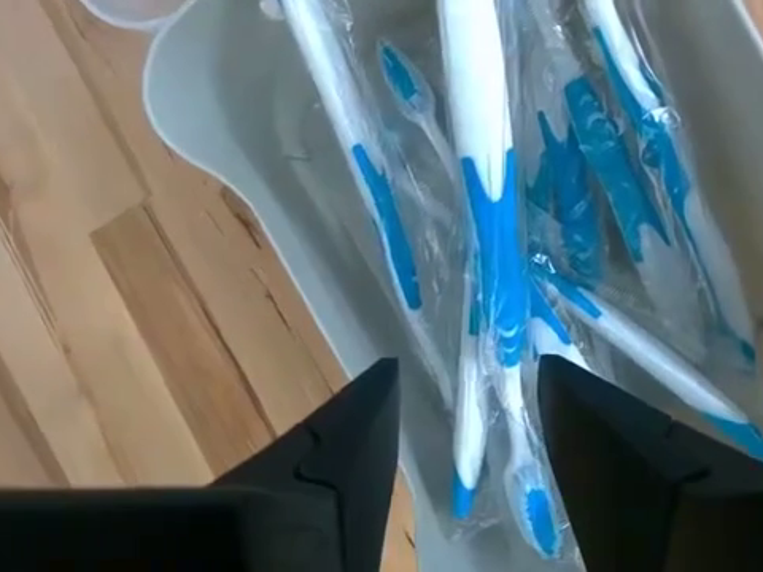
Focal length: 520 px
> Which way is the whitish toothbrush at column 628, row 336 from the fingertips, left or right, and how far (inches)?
2.0 in to the right
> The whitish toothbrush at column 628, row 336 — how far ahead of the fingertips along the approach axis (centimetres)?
4.4 cm
